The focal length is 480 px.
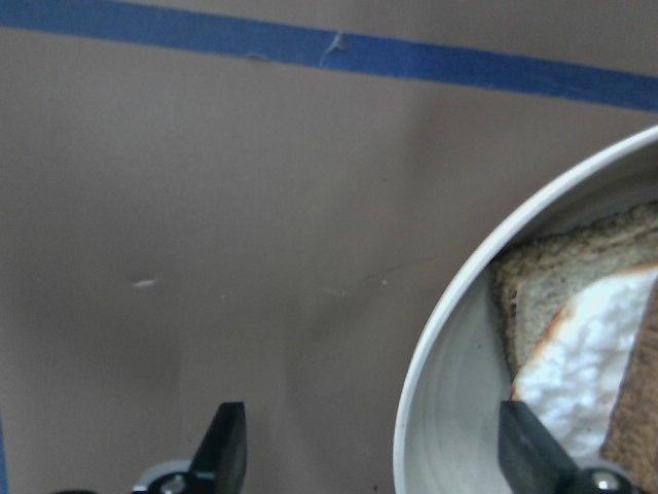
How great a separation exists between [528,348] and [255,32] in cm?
11.7

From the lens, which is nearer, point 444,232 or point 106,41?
point 106,41

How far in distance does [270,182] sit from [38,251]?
7.1cm

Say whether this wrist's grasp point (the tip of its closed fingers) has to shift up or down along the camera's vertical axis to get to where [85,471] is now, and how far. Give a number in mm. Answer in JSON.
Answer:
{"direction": "down", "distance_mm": 21}

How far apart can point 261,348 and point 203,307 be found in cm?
2.4

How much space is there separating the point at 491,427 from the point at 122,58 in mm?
164

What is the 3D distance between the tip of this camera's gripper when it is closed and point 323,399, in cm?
1.7

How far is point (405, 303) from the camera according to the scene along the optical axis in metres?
0.157

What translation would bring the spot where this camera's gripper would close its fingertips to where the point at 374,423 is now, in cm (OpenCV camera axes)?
(0.3, 0.5, 1.1)

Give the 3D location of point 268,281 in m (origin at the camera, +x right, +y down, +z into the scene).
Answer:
(-0.020, 0.010, 0.150)

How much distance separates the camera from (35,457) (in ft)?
0.534

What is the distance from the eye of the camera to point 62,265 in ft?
0.466

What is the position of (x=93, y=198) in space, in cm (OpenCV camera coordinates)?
(-6.9, -1.5, 13.7)

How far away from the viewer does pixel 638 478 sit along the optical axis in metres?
0.117

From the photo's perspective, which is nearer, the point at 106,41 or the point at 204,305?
the point at 106,41

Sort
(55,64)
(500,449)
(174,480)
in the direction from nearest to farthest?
1. (174,480)
2. (55,64)
3. (500,449)

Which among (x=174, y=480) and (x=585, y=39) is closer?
(x=174, y=480)

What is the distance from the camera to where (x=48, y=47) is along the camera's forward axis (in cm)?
12.3

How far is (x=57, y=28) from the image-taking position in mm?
122

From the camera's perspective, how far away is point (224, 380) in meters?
0.160

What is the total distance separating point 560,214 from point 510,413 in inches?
2.37

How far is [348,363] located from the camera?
0.533ft

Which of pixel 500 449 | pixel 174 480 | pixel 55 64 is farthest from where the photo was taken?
pixel 500 449

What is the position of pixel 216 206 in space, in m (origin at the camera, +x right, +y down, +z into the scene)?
(-0.034, -0.013, 0.141)

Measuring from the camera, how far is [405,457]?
0.145m

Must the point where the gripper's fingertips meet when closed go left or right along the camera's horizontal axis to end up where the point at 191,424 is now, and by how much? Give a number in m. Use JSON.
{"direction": "left", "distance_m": 0.061}
